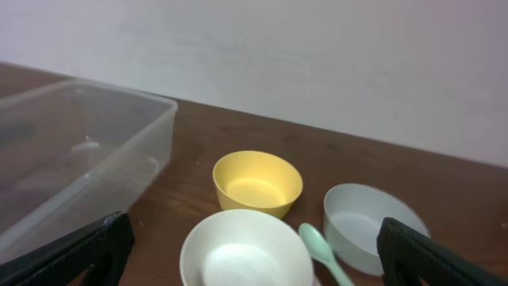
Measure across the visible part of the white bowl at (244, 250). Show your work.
True size ≈ 11.8 cm
Edges: (182, 247), (305, 247)
Size in the image = 305 − 182 = 123 px
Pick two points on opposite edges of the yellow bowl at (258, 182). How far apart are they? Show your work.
True size ≈ 12.0 cm
Edges: (213, 176), (301, 189)
Size in the image = √((301 − 213)² + (189 − 176)²) = 89 px
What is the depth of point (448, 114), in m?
0.521
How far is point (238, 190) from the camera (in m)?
0.377
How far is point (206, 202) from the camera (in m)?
0.348
